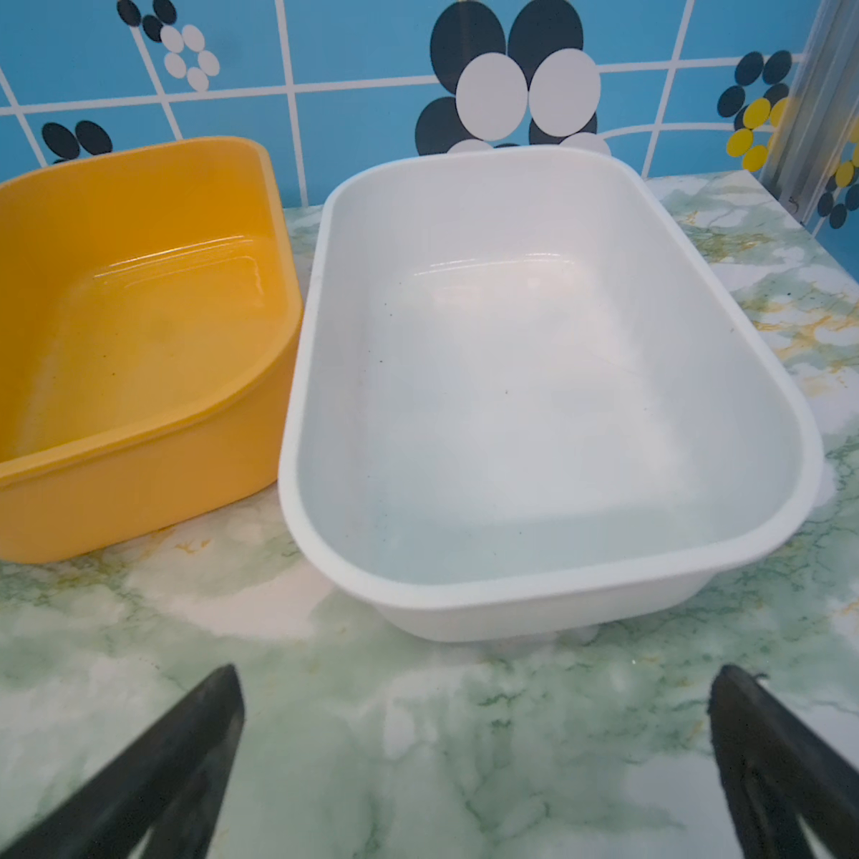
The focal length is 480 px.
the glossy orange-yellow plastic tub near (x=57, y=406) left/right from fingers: left: 212 millimetres
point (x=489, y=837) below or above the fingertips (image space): below
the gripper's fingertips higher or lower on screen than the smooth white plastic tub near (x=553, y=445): lower
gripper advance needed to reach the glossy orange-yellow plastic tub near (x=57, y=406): 165 millimetres
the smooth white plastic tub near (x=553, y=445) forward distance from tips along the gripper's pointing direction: 134 millimetres
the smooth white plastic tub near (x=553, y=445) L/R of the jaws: right
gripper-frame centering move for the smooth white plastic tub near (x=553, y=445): right: 41 millimetres, down: 24 millimetres
